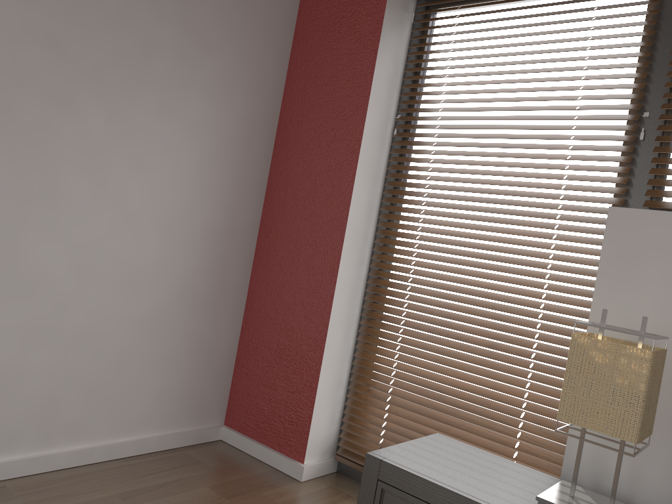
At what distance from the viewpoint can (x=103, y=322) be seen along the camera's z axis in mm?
2137

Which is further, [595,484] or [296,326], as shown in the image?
[296,326]

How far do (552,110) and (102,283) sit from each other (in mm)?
1728

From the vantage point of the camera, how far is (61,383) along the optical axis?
205cm

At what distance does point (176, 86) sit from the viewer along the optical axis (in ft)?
7.34

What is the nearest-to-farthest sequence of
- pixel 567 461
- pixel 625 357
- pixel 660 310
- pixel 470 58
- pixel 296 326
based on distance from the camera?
pixel 625 357 < pixel 660 310 < pixel 567 461 < pixel 470 58 < pixel 296 326

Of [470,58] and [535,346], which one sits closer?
[535,346]

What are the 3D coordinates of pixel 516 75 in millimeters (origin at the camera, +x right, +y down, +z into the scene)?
(693, -680, 2238)

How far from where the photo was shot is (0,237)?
1.83m

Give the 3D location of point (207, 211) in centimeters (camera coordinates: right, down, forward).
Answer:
(-54, -17, 243)

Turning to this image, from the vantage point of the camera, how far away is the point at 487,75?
2.23 meters

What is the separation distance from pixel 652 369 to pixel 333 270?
1.31m

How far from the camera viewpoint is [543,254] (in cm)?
204

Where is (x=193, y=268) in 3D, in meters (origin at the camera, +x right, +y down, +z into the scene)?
(-0.59, 0.07, 2.42)

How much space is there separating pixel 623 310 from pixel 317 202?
129 cm

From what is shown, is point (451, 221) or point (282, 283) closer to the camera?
point (451, 221)

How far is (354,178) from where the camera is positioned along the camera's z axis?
2.37m

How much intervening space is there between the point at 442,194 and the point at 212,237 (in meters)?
0.98

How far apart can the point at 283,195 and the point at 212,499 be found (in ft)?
4.16

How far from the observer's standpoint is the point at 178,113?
7.42 feet

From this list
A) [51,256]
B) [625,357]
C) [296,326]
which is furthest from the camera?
[296,326]

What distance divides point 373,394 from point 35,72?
5.56 feet

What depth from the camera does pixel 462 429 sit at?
214 cm
